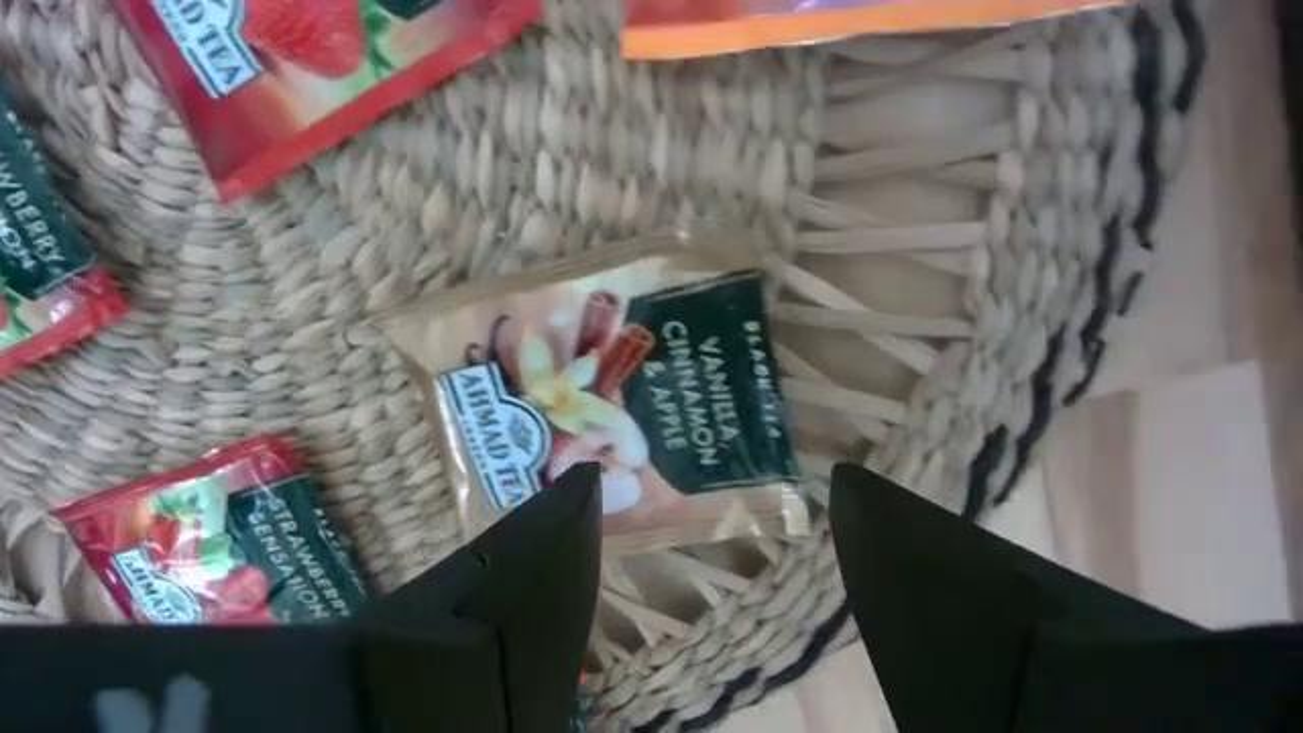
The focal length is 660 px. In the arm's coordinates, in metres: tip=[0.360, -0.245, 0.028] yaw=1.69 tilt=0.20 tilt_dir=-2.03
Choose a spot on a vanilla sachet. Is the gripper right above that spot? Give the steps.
Vanilla sachet: pixel (611, 408)
Spot straight below the gripper: (726, 432)
Gap right in the picture ~ -0.024 m
Gap up in the picture ~ 0.005 m
Picture right, in the arm's axes = (cos(yaw), sin(yaw)) = (cos(1.69), sin(1.69)) = (-0.119, 0.993)
Picture up, in the arm's axes = (-sin(yaw), cos(yaw)) = (-0.993, -0.119)
Move = gap right * picture right + gap up * picture up = -0.024 * (-0.119, 0.993) + 0.005 * (-0.993, -0.119) = (-0.002, -0.024) m
New position = tip + move = (0.360, -0.245) + (-0.002, -0.024) = (0.358, -0.269) m
Length of the move = sqrt((-0.002)**2 + (-0.024)**2) = 0.024 m
Lined up (within 0.02 m)? 0.024 >= 0.02, so no
